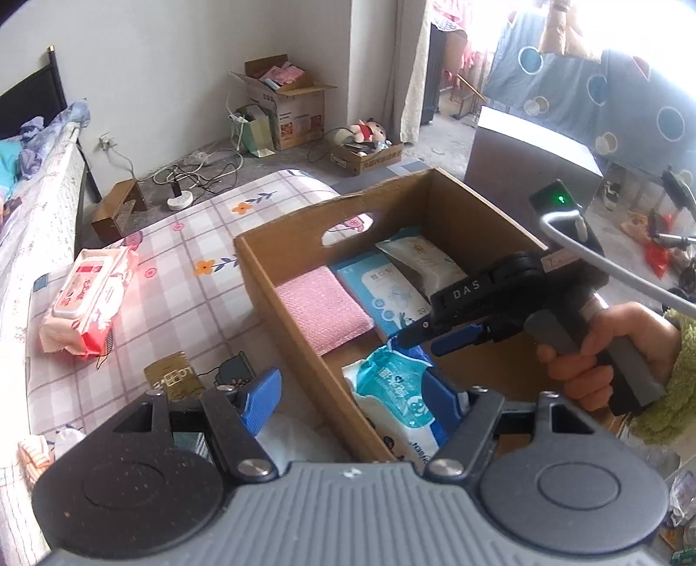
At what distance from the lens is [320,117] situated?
160.4 cm

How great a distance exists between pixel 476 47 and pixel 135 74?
7.814 feet

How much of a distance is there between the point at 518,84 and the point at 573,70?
0.47 metres

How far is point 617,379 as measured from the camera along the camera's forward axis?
0.559ft

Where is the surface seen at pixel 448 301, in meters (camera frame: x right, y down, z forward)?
(0.071, 0.003, 0.230)

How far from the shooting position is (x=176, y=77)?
1255 mm

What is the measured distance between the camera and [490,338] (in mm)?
303

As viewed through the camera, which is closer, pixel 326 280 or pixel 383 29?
pixel 326 280

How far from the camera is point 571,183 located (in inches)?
38.42

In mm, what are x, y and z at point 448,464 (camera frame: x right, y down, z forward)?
(21, 36, 60)

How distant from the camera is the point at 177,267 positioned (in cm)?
44.1

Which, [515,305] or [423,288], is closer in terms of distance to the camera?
[515,305]

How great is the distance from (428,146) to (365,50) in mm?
699

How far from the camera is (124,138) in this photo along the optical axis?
1.30 m

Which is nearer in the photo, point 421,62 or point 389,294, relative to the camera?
point 389,294

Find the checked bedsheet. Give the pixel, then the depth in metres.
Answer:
(195,244), 0.472 metres

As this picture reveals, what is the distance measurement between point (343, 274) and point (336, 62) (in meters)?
1.45

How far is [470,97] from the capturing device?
2.11 meters
